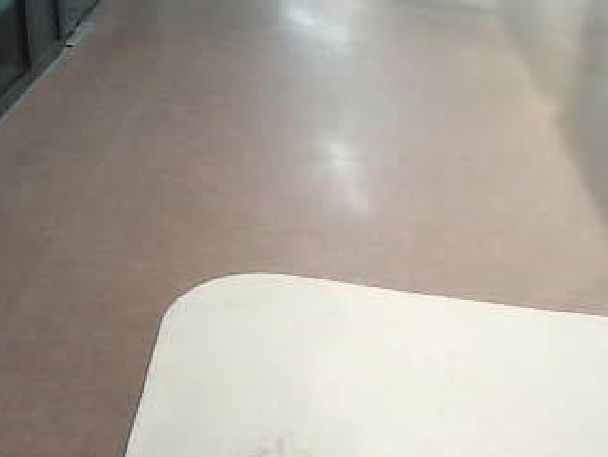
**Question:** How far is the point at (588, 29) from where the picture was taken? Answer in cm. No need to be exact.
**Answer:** Around 303 centimetres.

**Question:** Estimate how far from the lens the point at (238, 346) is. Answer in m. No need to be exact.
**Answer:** Around 0.37 metres.

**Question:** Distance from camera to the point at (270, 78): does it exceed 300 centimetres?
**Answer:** No.

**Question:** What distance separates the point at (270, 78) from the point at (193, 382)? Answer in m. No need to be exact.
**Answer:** Around 2.17 metres.

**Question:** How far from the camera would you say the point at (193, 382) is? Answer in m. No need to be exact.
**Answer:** Around 0.35 metres.

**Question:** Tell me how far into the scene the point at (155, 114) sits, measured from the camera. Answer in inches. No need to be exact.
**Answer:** Around 87 inches.

